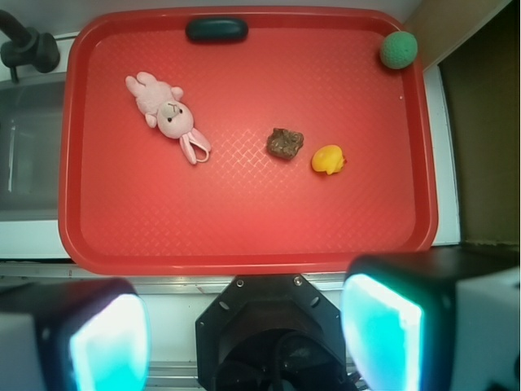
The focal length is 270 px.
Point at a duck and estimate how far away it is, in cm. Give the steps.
Location: (327, 160)
Edge pixels: (312, 160), (344, 160)
Span in the image = 344 − 312 = 32 px
Physical span ≈ 3.5 cm
Distance from the camera = focal length × physical span ÷ span in the image = 270 × 3.5 ÷ 32 = 29.5 cm
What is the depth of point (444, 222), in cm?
30.3
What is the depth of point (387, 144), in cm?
30.2
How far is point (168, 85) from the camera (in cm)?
29.3
